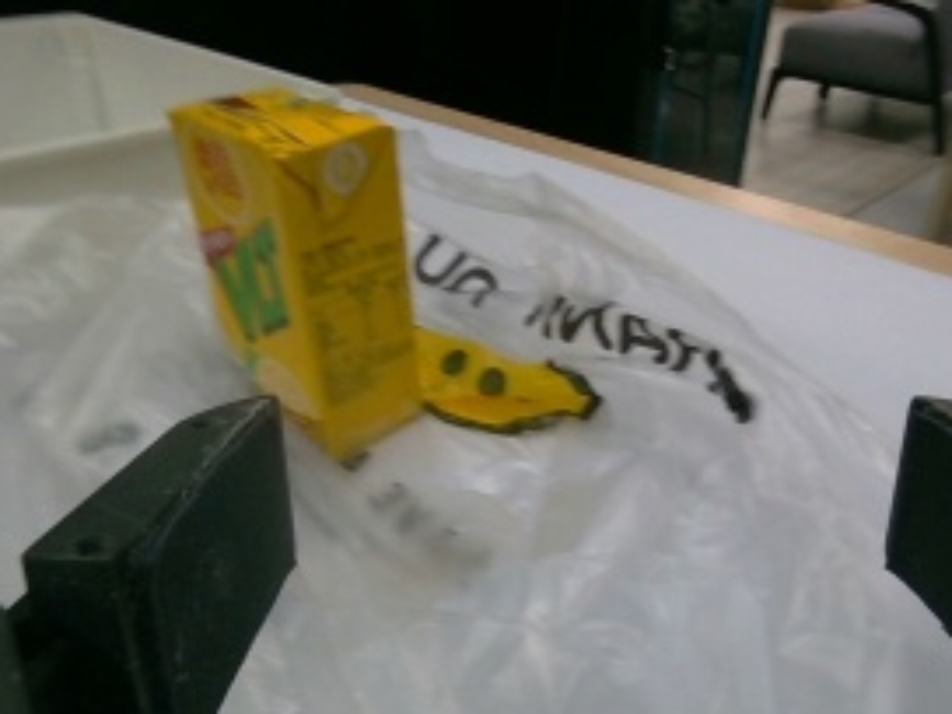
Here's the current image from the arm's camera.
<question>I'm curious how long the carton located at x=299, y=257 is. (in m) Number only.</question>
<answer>0.117</answer>
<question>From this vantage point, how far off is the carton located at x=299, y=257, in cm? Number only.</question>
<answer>21.8</answer>
